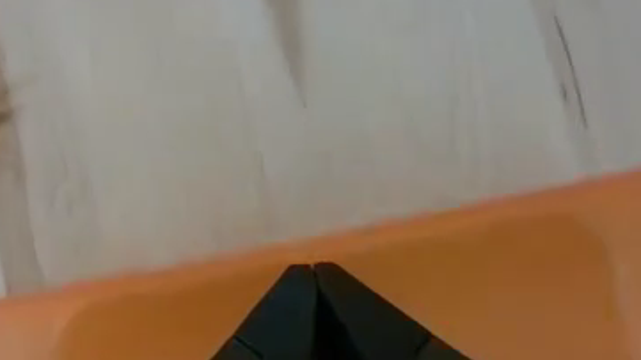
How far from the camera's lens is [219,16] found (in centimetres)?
16.8

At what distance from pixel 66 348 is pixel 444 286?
10.8cm

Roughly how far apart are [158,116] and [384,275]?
7.9 centimetres

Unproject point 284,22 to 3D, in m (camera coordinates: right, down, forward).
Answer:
(-0.011, -0.046, 0.168)

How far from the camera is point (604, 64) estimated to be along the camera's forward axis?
167 millimetres

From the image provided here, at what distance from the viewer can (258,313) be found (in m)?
0.081

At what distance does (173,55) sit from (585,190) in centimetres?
12.2

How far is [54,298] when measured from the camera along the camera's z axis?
16.2 cm

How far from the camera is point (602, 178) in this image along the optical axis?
16.5cm

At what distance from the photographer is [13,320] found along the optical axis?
0.161m

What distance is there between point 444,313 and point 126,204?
0.313ft

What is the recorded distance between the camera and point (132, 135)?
0.547 ft

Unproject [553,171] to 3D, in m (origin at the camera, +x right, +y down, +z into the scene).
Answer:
(0.064, -0.002, 0.165)

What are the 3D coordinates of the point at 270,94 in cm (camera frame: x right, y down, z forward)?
(-1.5, -2.5, 16.7)

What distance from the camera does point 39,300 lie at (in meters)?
0.162

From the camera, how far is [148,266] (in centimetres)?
16.5

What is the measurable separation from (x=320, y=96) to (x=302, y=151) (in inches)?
0.65

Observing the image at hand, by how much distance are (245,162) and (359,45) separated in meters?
0.047
